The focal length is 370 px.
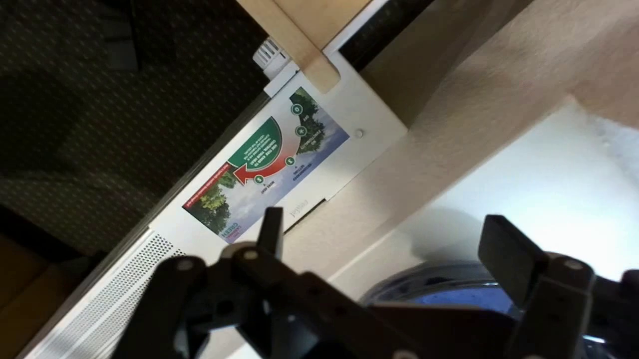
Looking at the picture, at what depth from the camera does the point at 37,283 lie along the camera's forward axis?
1045 millimetres

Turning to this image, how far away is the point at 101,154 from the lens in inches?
42.79

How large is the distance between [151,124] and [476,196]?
1008 mm

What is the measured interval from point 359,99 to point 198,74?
2.396ft

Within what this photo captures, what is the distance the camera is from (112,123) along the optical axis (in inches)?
41.13

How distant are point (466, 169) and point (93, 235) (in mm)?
1301

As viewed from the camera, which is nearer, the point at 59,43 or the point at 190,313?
the point at 190,313

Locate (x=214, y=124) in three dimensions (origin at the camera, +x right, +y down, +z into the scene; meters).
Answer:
(-0.299, -0.163, 1.045)

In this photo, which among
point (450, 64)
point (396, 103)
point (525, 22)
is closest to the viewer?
point (525, 22)

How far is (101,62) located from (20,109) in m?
0.292

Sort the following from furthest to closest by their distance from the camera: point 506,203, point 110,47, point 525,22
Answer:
point 110,47, point 525,22, point 506,203

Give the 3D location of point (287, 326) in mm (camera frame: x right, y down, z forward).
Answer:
(-8, 38, 96)

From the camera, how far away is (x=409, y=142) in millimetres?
382

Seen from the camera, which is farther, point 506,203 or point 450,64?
point 450,64

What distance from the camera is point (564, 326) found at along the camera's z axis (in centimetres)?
8.3

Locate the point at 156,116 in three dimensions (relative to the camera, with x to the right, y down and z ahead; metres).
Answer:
(-0.463, -0.184, 1.036)

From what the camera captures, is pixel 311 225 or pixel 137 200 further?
pixel 137 200

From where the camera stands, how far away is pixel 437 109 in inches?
15.08

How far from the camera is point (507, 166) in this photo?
0.766 feet

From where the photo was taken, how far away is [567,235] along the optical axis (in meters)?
0.242

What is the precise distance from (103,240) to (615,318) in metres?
1.384

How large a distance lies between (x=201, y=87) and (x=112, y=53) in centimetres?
22.1

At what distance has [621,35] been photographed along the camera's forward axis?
0.836 ft
